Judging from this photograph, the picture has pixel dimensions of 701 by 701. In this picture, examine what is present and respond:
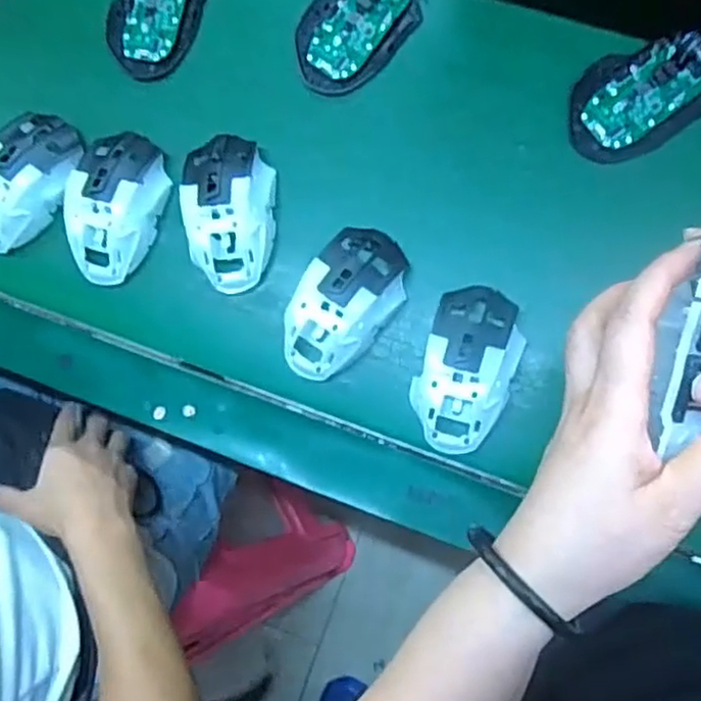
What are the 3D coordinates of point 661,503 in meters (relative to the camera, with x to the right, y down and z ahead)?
(0.115, 0.057, 0.258)

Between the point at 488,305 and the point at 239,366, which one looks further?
the point at 239,366

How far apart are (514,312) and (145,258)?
0.289m

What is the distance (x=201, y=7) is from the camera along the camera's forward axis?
0.596 m

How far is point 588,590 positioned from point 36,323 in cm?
48.8

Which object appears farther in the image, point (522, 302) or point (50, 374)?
point (50, 374)

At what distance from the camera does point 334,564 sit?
1.197 meters

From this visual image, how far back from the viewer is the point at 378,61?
559 mm

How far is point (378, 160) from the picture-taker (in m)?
0.552

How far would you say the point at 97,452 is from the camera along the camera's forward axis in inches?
25.02

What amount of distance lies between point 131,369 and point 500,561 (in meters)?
0.378

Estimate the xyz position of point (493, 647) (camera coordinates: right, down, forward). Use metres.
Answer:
(0.054, 0.113, 0.264)

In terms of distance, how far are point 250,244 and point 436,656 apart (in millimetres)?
349

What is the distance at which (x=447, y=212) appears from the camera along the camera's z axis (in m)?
0.536

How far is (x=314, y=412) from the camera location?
1.779ft

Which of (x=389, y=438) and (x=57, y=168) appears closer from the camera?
(x=389, y=438)

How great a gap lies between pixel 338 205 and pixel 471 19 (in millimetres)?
171

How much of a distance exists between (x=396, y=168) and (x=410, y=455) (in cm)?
21.5

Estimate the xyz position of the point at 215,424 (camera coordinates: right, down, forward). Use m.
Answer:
(-0.101, 0.057, 0.550)

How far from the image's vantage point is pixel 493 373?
481 mm

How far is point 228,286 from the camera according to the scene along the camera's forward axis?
552mm
